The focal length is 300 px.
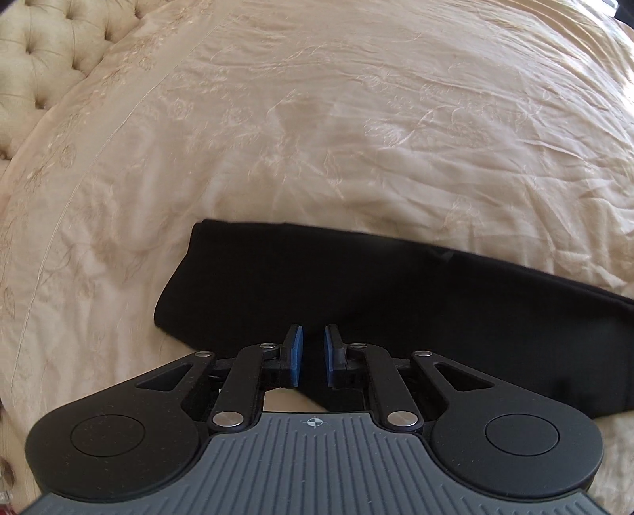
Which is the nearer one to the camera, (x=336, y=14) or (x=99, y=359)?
(x=99, y=359)

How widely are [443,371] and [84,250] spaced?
463mm

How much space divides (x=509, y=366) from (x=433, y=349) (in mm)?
78

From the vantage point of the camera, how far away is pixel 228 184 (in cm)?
34.0

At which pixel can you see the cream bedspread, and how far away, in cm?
(317, 118), 35.8 cm

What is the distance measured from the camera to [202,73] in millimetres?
460

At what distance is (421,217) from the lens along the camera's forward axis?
11.02 inches

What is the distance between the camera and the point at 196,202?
0.34 m

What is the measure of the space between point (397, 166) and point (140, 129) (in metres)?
0.42

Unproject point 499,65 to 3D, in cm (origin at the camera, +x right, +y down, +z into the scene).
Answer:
(34.4, -36.8, 37.0)

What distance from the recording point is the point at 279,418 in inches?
2.43

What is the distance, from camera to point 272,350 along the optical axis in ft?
0.34

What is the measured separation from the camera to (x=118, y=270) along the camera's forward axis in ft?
1.09

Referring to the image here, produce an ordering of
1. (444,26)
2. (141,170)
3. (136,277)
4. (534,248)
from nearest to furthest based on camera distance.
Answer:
(534,248) < (136,277) < (141,170) < (444,26)

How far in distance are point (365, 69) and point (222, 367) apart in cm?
47.7

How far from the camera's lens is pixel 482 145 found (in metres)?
0.30

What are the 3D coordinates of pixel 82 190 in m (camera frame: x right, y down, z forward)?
(-0.374, -0.117, 0.352)

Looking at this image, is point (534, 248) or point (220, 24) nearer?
point (534, 248)

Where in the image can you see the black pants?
(396, 293)
